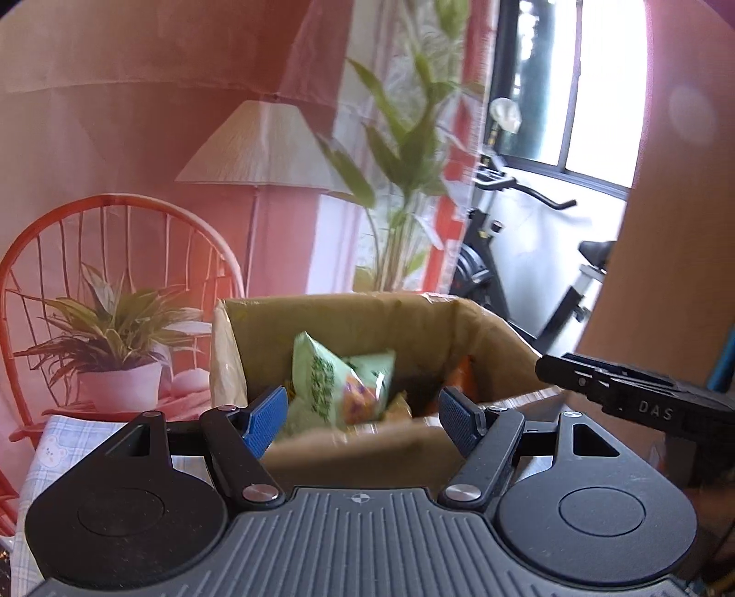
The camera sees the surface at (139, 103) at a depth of 287 mm.
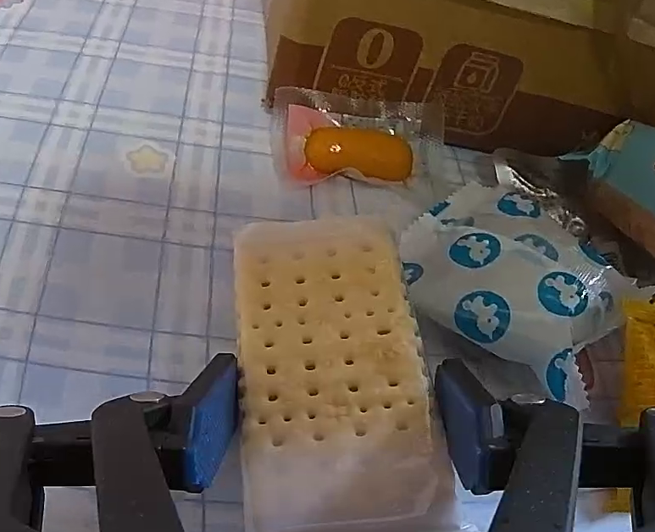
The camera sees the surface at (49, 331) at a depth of 168 mm.
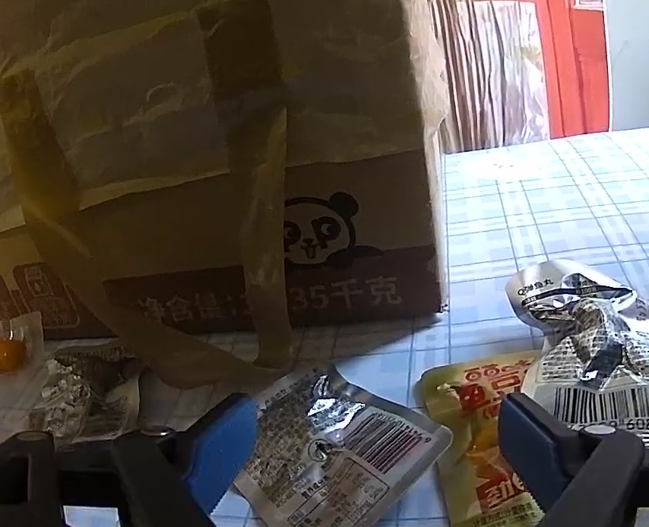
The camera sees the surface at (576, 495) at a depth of 68 mm.
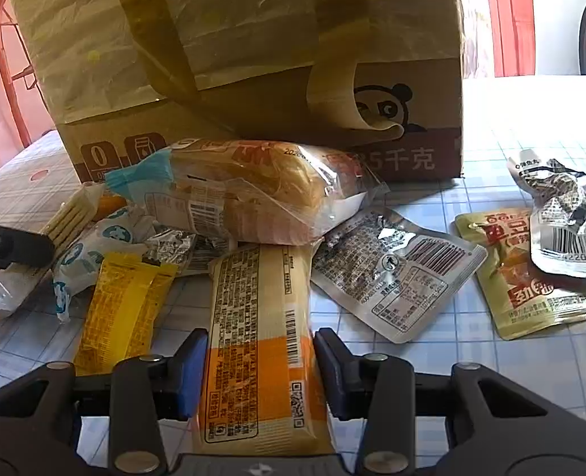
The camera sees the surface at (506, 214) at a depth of 217 mm.
